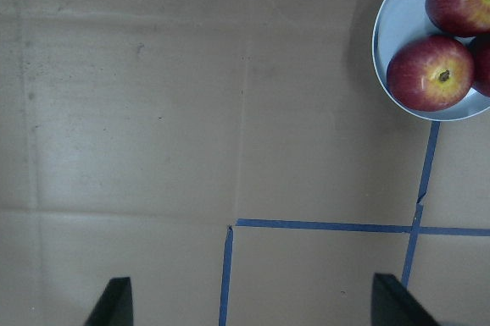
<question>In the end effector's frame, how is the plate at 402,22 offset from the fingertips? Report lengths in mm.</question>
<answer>right: 185 millimetres; up: 163 millimetres; forward: 291 millimetres</answer>
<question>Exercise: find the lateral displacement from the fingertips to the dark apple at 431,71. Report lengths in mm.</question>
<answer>right: 192 millimetres</answer>
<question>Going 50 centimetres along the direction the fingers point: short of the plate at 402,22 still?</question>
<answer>no</answer>
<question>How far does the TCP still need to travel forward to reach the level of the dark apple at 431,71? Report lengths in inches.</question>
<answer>9.4 inches</answer>
